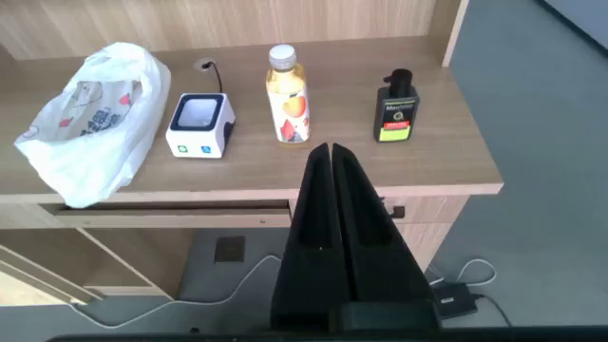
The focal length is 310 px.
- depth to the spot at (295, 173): 0.536 meters
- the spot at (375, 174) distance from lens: 0.527 meters
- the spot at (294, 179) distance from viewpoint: 0.527 meters
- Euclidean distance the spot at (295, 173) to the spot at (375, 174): 0.137 meters
